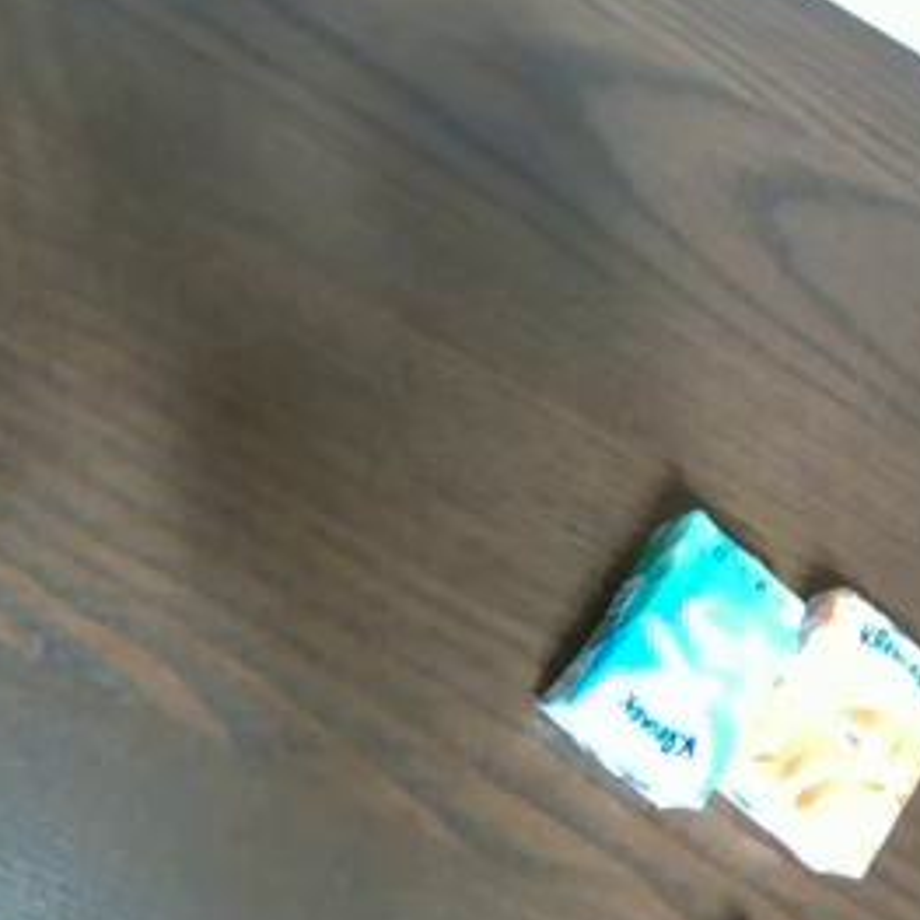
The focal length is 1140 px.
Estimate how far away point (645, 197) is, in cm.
40.4
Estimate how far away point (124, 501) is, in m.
0.332
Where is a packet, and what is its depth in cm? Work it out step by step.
Location: (676, 666)
Endpoints: (608, 772), (755, 559)
Size in pixels = √((755 − 608)² + (772 − 559)²) = 259 px
Physical size ≈ 7.7 cm
Depth = focal length × physical size ÷ size in pixels = 1140 × 7.7 ÷ 259 = 33.9 cm
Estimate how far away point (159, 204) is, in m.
0.357
